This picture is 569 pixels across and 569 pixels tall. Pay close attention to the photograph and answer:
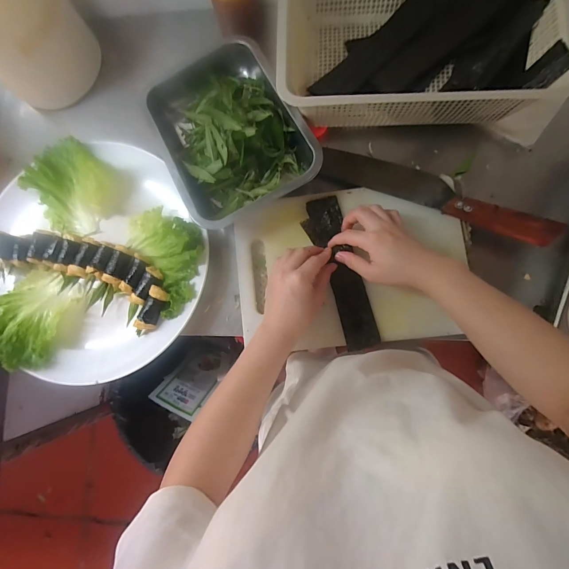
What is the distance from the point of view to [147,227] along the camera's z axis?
479mm

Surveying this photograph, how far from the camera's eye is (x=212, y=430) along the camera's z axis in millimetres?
342

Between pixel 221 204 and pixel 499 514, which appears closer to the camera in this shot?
pixel 499 514

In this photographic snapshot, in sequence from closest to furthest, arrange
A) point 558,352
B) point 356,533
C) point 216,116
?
point 356,533
point 558,352
point 216,116

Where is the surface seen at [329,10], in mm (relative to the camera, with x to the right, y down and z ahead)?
(67, -413, 492)

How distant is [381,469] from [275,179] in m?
0.376

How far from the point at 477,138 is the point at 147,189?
0.493 meters

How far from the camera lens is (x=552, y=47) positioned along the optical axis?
14.99 inches

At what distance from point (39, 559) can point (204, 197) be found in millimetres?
1699

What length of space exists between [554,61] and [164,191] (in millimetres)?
531

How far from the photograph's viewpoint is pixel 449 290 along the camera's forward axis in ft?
1.159

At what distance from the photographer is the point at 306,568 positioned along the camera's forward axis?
17.0 cm

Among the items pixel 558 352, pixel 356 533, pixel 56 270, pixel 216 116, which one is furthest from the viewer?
pixel 56 270

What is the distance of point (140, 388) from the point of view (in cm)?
91.4

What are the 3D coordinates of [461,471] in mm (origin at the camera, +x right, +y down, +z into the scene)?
(98, 104, 182)

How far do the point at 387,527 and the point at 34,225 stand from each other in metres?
0.571

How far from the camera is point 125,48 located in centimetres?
53.3

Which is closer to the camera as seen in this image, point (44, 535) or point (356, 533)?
point (356, 533)

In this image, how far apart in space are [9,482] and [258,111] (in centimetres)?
155.4

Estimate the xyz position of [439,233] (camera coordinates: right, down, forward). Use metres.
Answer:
(0.207, -0.068, 0.436)

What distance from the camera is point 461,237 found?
0.435 m

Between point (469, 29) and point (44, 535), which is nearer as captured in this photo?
point (469, 29)

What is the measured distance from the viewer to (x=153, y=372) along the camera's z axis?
0.952 m
